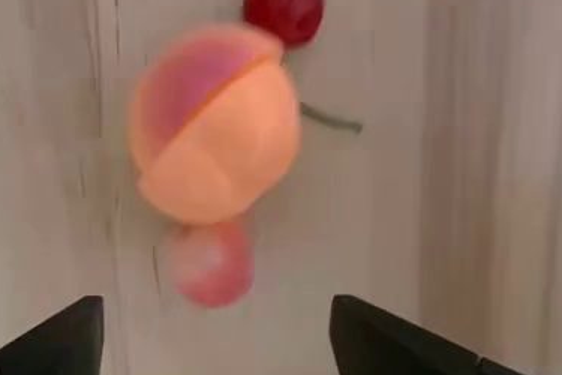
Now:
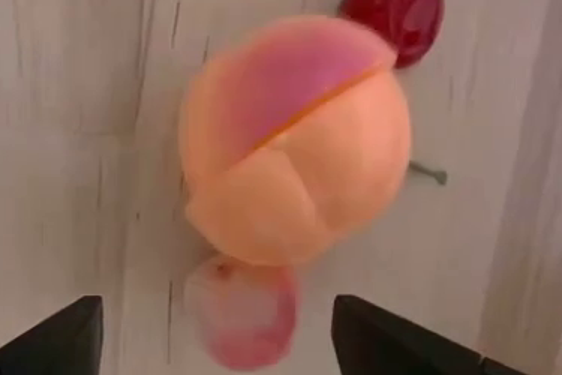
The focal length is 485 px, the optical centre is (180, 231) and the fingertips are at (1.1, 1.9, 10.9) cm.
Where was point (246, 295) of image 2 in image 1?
[207, 248]
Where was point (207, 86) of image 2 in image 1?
[137, 94]
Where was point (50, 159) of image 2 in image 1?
[40, 166]
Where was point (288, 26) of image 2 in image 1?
[190, 38]
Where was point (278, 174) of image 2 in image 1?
[194, 155]
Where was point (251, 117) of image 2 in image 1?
[166, 116]
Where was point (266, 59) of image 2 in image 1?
[173, 69]
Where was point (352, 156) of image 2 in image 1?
[249, 133]
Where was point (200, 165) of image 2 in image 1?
[141, 155]
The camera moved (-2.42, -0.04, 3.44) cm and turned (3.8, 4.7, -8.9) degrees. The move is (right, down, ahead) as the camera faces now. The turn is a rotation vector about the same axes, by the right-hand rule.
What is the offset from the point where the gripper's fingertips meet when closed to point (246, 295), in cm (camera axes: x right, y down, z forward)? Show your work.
Same point in image 1: (207, 248)
Lens distortion: small
With the camera's turn undone = (207, 248) rotated by (-3.8, -4.7, 8.9) degrees = (162, 281)
Shift in x = 162 − 246 = -84 px
Pixels from centre = 162 − 180 = -18 px
Depth = (focal length × move right − pixels from centre × move ahead) / shift = (485 × (-2.42) − (-18) × 3.44) / (-84) = (-1173.7 − (-61.92)) / (-84) = -1111.78 / (-84) = 13.2 cm
Right of the camera = (x − centre x) × depth / focal length = (246 − 180) × 13.2 / 485 = 1.8 cm
Down from the camera = (y − centre y) × depth / focal length = (295 − 231) × 13.2 / 485 = 1.7 cm
Offset = (right, down, depth) − fingertips = (1.8, 1.7, 13.2) − (1.1, 1.9, 10.9) = (0.7, -0.2, 2.3) cm
Between the fingers? no
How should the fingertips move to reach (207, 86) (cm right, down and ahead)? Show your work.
Same point in image 1: (137, 94)
Lens distortion: small
With the camera's turn undone = (137, 94) rotated by (-3.8, -4.7, 8.9) degrees = (117, 119)
Shift in x = 117 − 207 = -90 px
Pixels from centre = 117 − 180 = -63 px
Depth = (focal length × move right − pixels from centre × move ahead) / shift = (485 × (-2.42) − (-63) × 3.44) / (-90) = (-1173.7 − (-216.72)) / (-90) = -956.98 / (-90) = 10.6 cm
Right of the camera = (x − centre x) × depth / focal length = (207 − 180) × 10.6 / 485 = 0.6 cm
Down from the camera = (y − centre y) × depth / focal length = (86 − 231) × 10.6 / 485 = -3.2 cm
Offset = (right, down, depth) − fingertips = (0.6, -3.2, 10.6) − (1.1, 1.9, 10.9) = (-0.5, -5.1, -0.3) cm
Between the fingers? no
